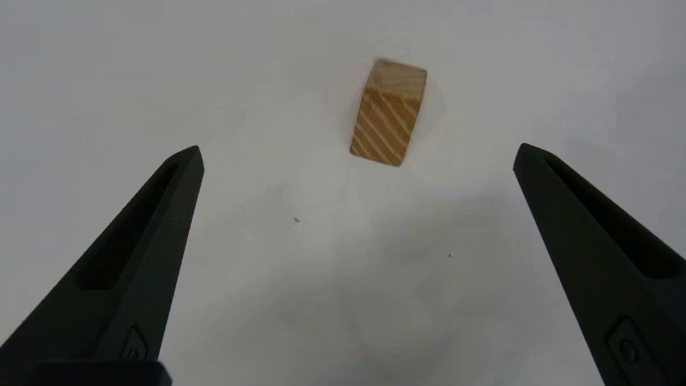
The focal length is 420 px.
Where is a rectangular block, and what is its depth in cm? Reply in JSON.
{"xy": [395, 85], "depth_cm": 18.0}
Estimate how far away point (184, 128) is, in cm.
20.2
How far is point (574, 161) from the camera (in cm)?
18.8
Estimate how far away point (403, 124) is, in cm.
17.9
